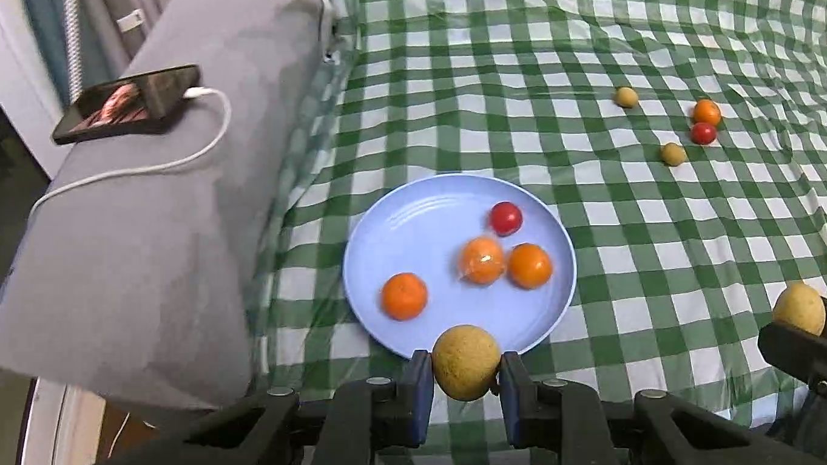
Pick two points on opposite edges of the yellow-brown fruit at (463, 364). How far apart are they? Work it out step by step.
Physical span ≈ 2.4 cm
Edges: (452, 398), (476, 326)
Apparent span = √((476 − 452)² + (398 − 326)²) = 76 px
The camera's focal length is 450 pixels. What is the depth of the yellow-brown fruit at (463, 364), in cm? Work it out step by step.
Depth = focal length × physical span / apparent span = 450 × 2.4 / 76 = 14.2 cm
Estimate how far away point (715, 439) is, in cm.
7.4
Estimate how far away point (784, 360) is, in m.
0.137
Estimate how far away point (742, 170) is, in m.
0.485
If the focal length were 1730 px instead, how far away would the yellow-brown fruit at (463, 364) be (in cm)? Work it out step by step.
Depth = focal length × physical span / apparent span = 1730 × 2.4 / 76 = 54.6 cm
